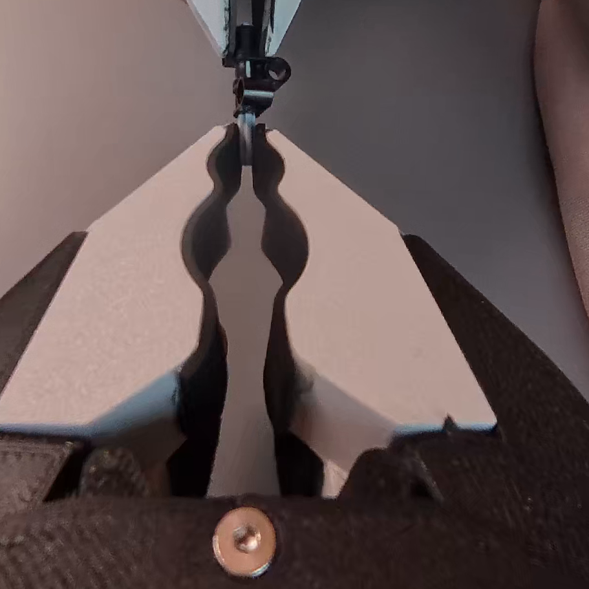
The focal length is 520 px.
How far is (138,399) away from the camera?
0.070 m

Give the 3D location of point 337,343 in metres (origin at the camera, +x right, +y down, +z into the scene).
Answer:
(0.006, 0.006, 0.079)

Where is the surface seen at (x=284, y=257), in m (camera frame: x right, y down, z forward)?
(-0.003, -0.009, 0.105)

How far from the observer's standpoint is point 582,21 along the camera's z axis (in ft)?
0.744

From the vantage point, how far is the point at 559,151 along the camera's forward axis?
230 mm

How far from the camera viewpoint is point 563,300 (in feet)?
0.714

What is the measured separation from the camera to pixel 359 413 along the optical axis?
7.2cm

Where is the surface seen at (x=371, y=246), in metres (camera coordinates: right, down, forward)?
(0.013, -0.010, 0.095)

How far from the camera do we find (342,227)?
0.324ft

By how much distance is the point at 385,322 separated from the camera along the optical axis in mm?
83

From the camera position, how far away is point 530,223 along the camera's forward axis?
0.741 feet

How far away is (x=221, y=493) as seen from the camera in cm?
16.5
